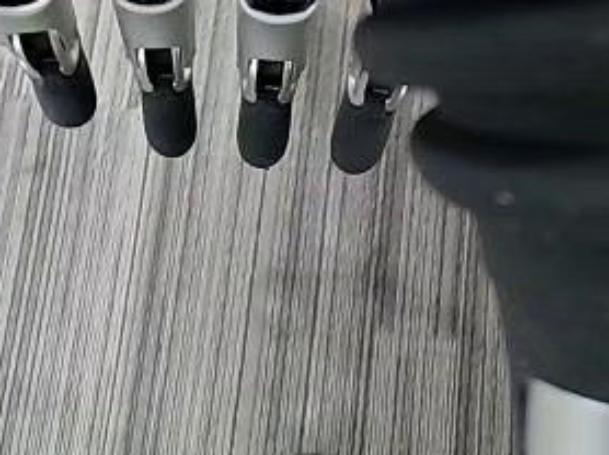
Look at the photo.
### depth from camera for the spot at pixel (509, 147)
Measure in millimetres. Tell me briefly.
The range from the camera to the spot at pixel (509, 147) is 65mm.

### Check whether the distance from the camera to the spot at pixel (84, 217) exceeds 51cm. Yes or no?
yes

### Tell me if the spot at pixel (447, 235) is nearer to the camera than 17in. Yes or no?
no

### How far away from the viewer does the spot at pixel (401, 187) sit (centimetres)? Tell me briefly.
Looking through the camera, the spot at pixel (401, 187) is about 67.1cm away.

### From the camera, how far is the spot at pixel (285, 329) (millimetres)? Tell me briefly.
The spot at pixel (285, 329) is at a depth of 621mm.

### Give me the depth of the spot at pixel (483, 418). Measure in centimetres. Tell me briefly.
The distance from the camera to the spot at pixel (483, 418) is 60.4cm.

